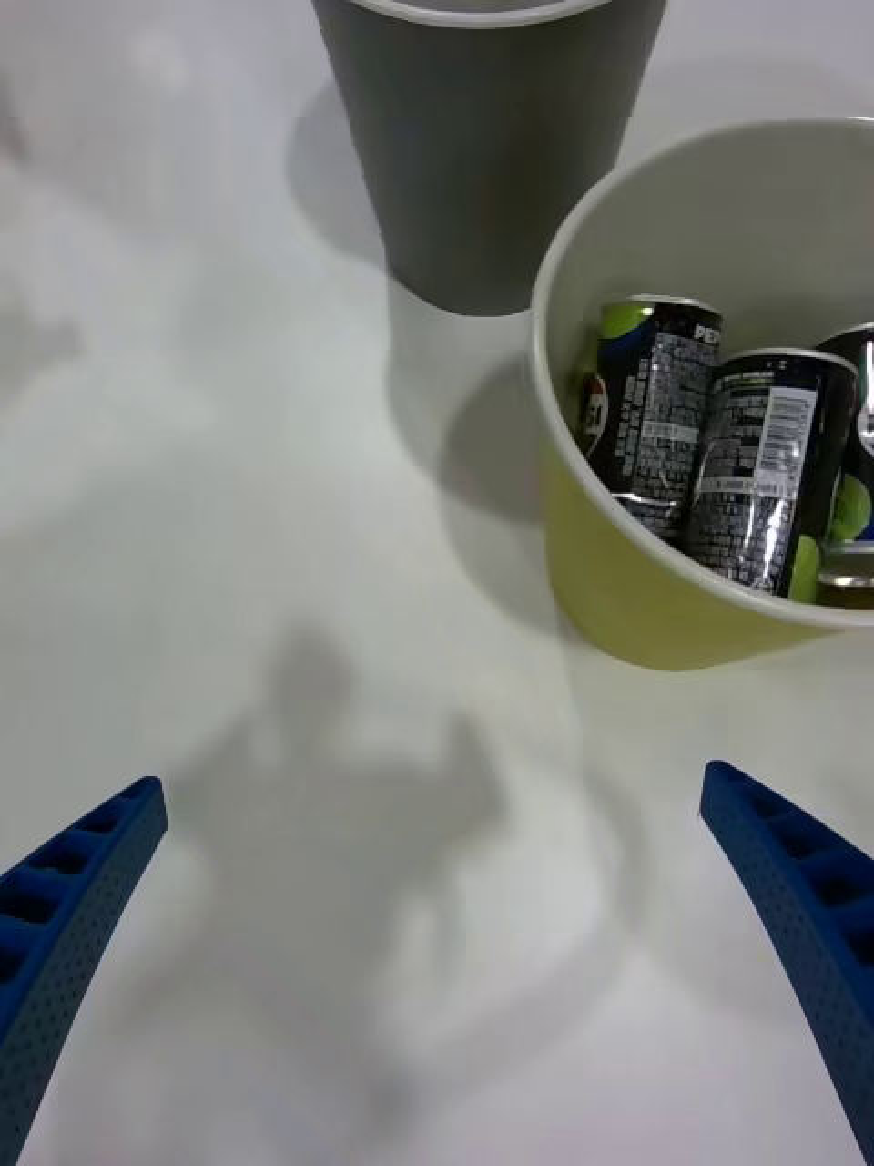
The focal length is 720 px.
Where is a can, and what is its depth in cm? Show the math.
Location: (772, 447)
Opposite edges: (701, 452), (836, 481)
Apparent size = sqrt((836 - 701)^2 + (481 - 452)^2) = 138 px
Real size ≈ 5.1 cm
Depth = focal length * real size / apparent size = 720 * 5.1 / 138 = 26.6 cm
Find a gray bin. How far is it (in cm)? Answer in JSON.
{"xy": [465, 148], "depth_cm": 37.0}
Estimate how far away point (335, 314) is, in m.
0.529
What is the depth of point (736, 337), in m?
0.377
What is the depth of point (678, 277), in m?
0.338
